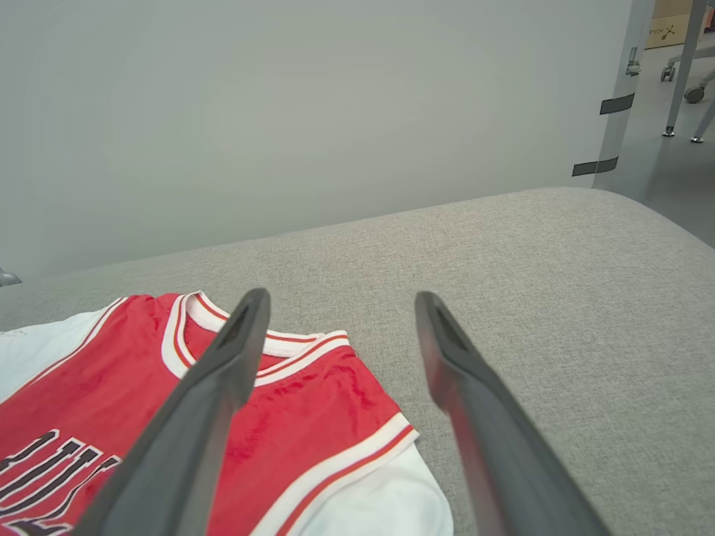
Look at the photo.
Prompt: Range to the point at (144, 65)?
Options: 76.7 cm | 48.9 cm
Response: 48.9 cm

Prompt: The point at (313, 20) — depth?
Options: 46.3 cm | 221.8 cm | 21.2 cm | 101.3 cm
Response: 46.3 cm

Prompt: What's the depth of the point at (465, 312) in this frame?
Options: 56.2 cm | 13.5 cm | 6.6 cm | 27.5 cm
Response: 27.5 cm

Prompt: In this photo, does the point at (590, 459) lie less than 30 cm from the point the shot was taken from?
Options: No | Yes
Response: Yes

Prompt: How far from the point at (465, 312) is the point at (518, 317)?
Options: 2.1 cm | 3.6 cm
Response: 3.6 cm

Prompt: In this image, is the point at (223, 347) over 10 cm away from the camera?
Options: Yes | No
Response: No

